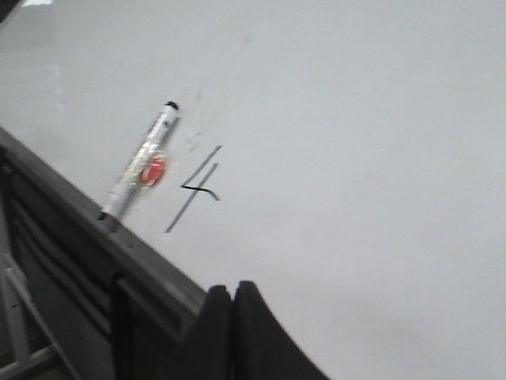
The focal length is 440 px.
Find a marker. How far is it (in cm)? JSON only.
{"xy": [128, 182], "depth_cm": 42.2}
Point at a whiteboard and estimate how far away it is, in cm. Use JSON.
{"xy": [361, 110], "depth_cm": 33.2}
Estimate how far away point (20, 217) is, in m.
0.773
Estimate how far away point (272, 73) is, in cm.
40.1
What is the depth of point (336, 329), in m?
0.269
